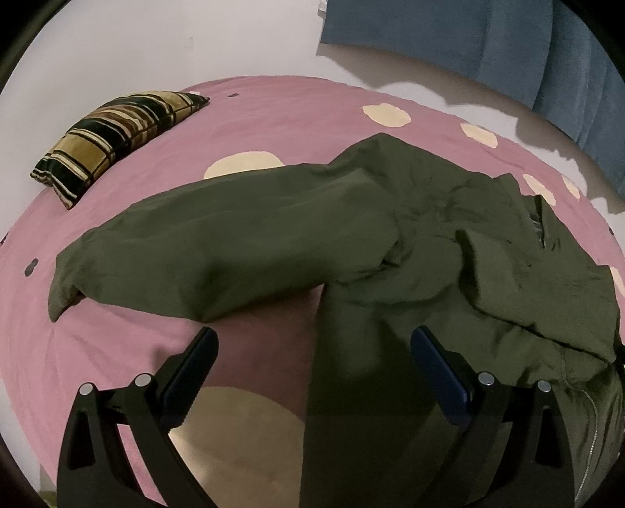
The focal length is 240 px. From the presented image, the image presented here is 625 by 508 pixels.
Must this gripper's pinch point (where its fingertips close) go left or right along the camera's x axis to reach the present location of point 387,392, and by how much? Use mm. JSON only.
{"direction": "right", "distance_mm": 43}

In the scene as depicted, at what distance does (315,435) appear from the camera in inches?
4.21

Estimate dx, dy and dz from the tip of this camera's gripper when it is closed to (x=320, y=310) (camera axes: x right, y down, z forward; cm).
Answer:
(0.5, -0.3, 2.6)

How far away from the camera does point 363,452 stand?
0.317 ft

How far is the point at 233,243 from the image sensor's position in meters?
0.19

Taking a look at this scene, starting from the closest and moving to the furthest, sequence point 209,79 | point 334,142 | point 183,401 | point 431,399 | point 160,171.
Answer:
point 183,401 < point 431,399 < point 160,171 < point 334,142 < point 209,79

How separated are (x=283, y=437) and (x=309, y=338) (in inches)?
2.59

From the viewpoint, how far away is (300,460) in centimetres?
10.1

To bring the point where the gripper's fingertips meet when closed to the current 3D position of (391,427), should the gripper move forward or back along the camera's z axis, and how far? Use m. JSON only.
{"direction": "back", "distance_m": 0.025}

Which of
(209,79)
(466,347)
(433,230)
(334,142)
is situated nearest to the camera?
(466,347)

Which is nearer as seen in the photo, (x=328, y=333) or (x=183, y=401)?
(x=183, y=401)

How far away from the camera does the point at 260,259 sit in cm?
17.5

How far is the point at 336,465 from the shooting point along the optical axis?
3.65 inches

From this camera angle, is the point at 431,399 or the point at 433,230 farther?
the point at 433,230

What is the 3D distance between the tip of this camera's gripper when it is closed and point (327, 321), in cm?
2.0

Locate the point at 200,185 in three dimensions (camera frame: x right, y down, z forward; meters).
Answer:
(-0.119, -0.082, 0.223)

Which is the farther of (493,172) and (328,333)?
(493,172)

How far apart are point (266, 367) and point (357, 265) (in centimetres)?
8.3

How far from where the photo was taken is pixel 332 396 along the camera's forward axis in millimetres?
120

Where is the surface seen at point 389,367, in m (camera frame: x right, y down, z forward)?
(0.046, 0.064, 0.130)

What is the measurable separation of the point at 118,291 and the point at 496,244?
0.34 m

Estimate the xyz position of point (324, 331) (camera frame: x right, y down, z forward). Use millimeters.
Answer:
(7, 43, 145)

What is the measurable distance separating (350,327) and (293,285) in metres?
0.04

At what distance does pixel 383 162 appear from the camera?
23.2 cm

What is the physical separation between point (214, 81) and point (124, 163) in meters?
0.54

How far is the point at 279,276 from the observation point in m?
0.16

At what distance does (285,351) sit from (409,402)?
0.08 meters
